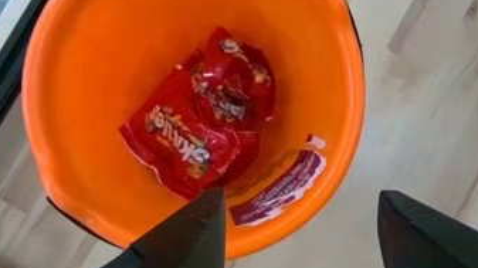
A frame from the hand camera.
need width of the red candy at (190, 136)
~107 mm
